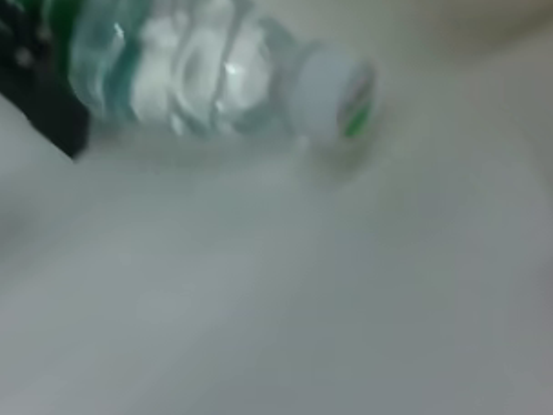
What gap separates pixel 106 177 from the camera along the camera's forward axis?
0.409 m

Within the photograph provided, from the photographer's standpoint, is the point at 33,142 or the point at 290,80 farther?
the point at 33,142

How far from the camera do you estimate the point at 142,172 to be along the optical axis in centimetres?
40.7

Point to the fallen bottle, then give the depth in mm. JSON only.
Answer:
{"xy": [162, 66], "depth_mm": 370}

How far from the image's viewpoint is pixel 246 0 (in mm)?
381

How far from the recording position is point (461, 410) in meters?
0.335

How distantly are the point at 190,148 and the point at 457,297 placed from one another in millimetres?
116

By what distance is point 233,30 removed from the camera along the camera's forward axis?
369 millimetres

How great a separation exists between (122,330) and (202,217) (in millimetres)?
49

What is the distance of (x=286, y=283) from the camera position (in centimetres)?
37.0

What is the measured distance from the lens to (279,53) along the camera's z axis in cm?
36.6

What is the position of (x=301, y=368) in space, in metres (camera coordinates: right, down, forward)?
(0.008, 0.051, 0.353)

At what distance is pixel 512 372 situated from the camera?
338 mm

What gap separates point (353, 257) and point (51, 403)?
111mm

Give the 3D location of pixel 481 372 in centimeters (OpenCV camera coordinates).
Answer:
(6.2, 5.0, 34.1)

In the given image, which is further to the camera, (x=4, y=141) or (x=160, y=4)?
(x=4, y=141)

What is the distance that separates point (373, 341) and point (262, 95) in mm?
89
